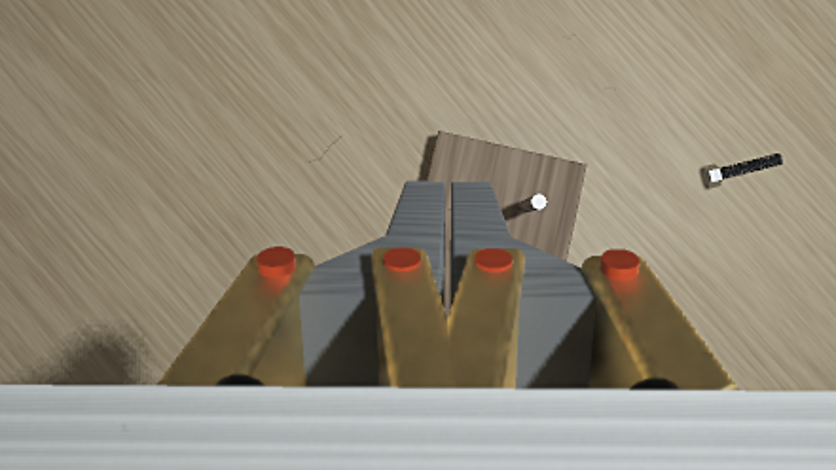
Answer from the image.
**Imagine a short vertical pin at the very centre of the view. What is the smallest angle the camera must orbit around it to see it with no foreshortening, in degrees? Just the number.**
89

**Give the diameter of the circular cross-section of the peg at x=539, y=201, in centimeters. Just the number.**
0.6

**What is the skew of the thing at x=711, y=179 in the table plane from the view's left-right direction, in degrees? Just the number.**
14

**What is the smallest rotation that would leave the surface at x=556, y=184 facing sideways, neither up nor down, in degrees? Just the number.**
90

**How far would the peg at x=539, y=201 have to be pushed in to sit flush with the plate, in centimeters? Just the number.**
5.0

